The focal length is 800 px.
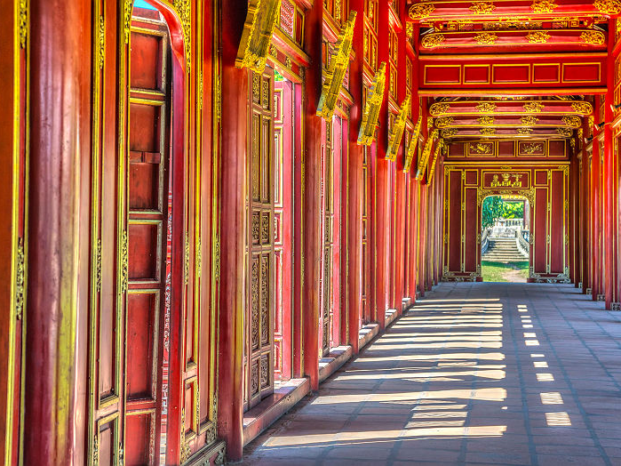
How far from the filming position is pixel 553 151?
72.6 feet

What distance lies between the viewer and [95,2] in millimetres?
2737

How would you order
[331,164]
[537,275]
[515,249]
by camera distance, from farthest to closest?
[515,249], [537,275], [331,164]

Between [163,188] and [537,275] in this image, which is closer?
[163,188]

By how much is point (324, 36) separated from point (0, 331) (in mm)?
5513

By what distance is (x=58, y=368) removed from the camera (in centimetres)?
246

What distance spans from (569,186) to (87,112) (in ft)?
68.5

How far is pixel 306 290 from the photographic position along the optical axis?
6.24 m

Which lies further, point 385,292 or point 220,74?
point 385,292

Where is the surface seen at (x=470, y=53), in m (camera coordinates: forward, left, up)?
(14.67, -2.94, 3.29)

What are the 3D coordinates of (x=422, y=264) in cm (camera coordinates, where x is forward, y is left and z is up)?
(1701, -238, -67)

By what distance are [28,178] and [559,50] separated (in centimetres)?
1361

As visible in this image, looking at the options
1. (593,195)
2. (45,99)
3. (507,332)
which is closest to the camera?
(45,99)

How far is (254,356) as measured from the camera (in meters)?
5.30

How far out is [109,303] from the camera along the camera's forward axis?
2.91 meters

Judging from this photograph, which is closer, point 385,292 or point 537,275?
point 385,292

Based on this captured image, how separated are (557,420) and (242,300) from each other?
2.52 meters

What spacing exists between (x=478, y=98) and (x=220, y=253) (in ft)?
48.2

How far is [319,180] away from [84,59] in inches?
154

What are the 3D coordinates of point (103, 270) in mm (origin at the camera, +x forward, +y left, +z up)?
(2839, 735, -134)

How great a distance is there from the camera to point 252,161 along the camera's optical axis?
5146 millimetres

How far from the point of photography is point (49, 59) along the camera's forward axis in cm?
242

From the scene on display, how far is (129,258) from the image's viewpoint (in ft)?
11.8
